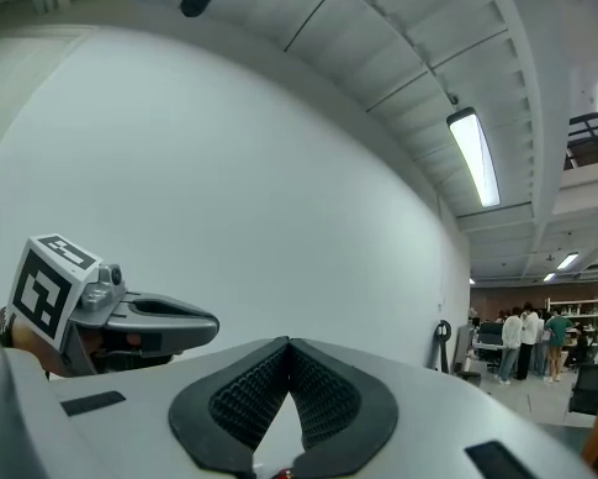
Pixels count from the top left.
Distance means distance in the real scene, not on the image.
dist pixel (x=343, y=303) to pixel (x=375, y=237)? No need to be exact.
about 429 millimeters

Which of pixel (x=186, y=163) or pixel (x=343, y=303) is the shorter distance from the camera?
pixel (x=186, y=163)

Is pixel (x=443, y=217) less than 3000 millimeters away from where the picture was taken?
yep

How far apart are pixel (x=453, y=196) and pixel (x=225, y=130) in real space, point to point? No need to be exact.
about 2640 millimeters

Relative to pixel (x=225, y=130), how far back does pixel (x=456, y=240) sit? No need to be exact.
about 1618 millimeters

